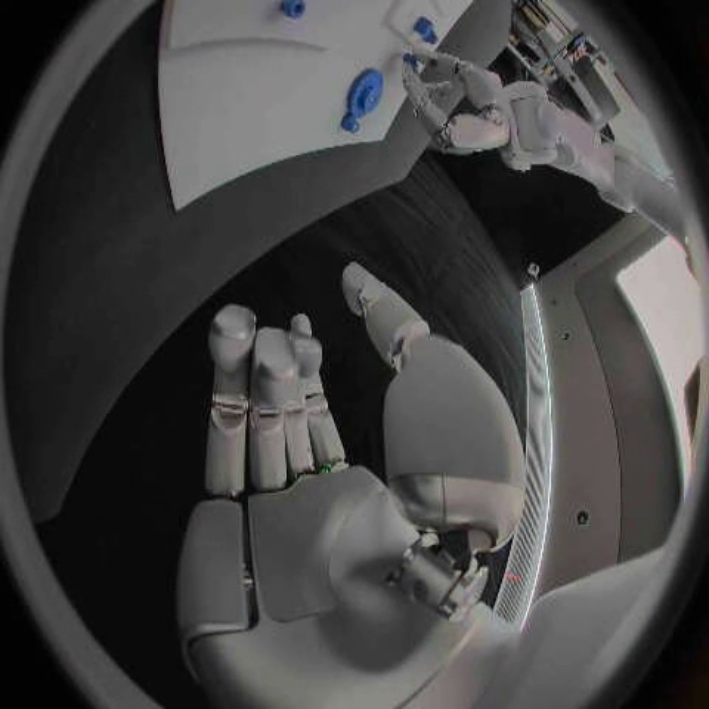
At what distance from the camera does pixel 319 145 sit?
223 mm

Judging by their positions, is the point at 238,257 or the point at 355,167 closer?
the point at 238,257

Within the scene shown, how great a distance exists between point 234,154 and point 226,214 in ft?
0.230

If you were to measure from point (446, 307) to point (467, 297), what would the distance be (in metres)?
0.328

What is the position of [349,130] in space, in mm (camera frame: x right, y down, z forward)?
(2, -254, 215)

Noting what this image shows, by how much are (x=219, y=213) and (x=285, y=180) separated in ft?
0.350

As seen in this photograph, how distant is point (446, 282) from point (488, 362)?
0.533 metres

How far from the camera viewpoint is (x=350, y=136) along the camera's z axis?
0.254 metres

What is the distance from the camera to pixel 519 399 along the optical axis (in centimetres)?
132.5

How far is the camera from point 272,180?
21.4 cm

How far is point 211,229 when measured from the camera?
0.613 ft

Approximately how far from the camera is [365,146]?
0.317 m

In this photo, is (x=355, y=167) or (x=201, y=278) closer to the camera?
(x=201, y=278)

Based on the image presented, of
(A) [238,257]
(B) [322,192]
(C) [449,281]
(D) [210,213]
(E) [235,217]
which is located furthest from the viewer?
(C) [449,281]

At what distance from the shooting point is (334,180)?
0.343m

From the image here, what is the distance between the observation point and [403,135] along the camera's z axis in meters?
0.387

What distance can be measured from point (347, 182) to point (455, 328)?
96.6 cm

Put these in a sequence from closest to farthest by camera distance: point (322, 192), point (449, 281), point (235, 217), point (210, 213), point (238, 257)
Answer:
1. point (210, 213)
2. point (235, 217)
3. point (238, 257)
4. point (322, 192)
5. point (449, 281)

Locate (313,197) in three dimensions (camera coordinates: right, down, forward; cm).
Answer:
(-6.5, -23.9, 33.2)

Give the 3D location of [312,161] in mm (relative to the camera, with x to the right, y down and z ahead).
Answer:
(-54, -233, 246)

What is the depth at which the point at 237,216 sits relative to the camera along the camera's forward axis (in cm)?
20.9

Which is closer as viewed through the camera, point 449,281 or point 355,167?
point 355,167

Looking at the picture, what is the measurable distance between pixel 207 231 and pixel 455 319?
4.069 ft
